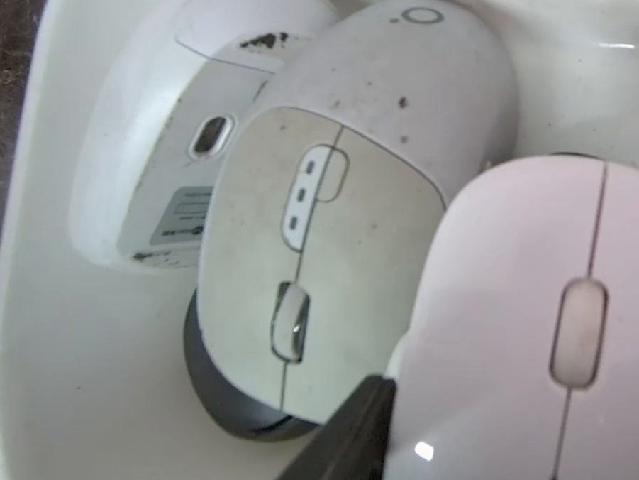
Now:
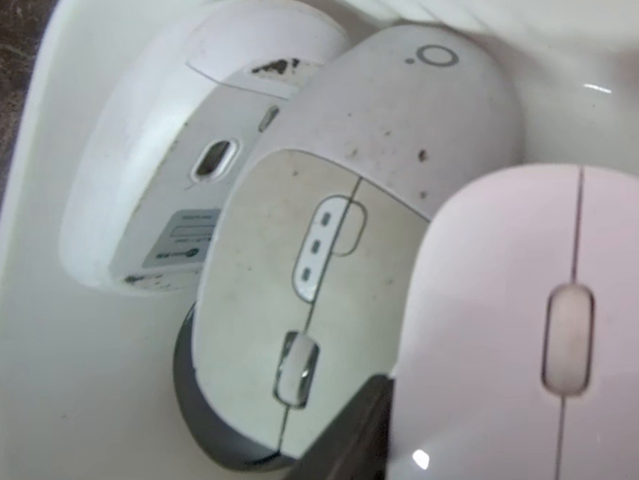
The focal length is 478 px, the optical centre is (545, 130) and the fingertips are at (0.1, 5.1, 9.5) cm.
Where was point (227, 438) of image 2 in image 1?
[234, 403]
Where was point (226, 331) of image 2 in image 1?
[225, 287]
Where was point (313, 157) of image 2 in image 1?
[299, 111]
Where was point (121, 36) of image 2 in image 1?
[116, 19]
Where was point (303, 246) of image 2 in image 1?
[290, 194]
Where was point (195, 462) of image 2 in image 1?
[205, 432]
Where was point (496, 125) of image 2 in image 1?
[482, 78]
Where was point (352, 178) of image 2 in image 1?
[334, 127]
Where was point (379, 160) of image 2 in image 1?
[361, 109]
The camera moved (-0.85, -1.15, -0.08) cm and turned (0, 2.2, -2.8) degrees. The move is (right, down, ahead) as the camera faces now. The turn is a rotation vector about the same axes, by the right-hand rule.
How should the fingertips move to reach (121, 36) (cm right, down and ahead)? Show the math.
Match in image 1: (116, 19)
Lens distortion: small
Without the rotation = (116, 19) rotated by (0, -2.2, 2.8) degrees = (88, -7)
Disparity in y = -7 - 36 = -43 px
Pixels from centre = -7 - 130 = -137 px
Depth = (focal length * move down - pixels from centre * move ahead) / disparity = (478 * (-1.15) - (-137) * (-0.08)) / (-43) = (-549.7 - 10.96) / (-43) = -560.66 / (-43) = 13.0 cm
Right of the camera ~ -11.6 cm
Down from the camera ~ -2.4 cm
Offset = (right, down, depth) - fingertips = (-11.6, -2.4, 13.0) - (0.1, 5.1, 9.5) = (-11.7, -7.5, 3.5) cm
Would closing now pinch that exact spot? no
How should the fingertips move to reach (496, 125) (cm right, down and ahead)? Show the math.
Match in image 1: (482, 78)
Lens distortion: small, but non-square pixels can throw off triangulation
Depth ~ 12.6 cm
Right of the camera = (x - centre x) * depth / focal length = (496 - 545) * 12.6 / 478 = -1.3 cm
Down from the camera = (y - centre y) * depth / focal length = (125 - 130) * 12.6 / 478 = -0.1 cm
Offset = (right, down, depth) - fingertips = (-1.3, -0.1, 12.6) - (0.1, 5.1, 9.5) = (-1.4, -5.2, 3.1) cm
Would closing now pinch that exact spot? no
